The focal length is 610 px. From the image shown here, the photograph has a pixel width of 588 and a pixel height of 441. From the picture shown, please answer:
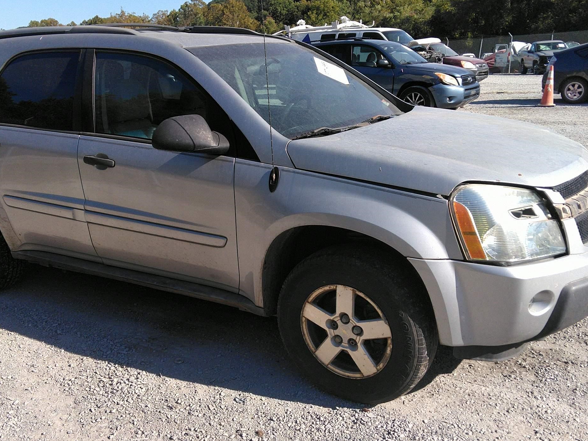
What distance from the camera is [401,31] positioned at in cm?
2609

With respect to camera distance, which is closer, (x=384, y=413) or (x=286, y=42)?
(x=384, y=413)

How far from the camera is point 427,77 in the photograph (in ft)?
42.7

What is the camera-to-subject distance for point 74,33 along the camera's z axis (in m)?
4.09

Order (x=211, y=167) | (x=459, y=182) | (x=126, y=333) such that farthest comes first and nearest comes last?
1. (x=126, y=333)
2. (x=211, y=167)
3. (x=459, y=182)

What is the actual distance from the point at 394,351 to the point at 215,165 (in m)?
1.35

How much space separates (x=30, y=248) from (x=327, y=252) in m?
2.43

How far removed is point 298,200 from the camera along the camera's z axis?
3.04m

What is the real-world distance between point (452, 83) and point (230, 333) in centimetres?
1047

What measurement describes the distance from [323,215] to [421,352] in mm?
794

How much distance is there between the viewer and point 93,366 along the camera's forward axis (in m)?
3.54

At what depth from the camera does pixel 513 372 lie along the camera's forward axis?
3.39m

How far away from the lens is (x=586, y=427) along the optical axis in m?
2.88

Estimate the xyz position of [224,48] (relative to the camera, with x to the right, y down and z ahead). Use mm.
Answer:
(-427, -1046, 3721)

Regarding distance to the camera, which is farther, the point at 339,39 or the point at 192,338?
the point at 339,39

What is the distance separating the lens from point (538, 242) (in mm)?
2796

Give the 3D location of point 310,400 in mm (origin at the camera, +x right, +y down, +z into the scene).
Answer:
(87, 946, 3166)

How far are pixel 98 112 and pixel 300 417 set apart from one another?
7.37 ft

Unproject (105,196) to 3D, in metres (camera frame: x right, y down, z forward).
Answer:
(-1.17, -0.15, 3.71)

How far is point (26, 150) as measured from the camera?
4027 millimetres

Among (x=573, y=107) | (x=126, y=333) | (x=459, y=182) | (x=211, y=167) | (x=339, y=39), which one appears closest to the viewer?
(x=459, y=182)

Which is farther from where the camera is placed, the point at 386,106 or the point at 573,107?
the point at 573,107

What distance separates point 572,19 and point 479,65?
34.8 m
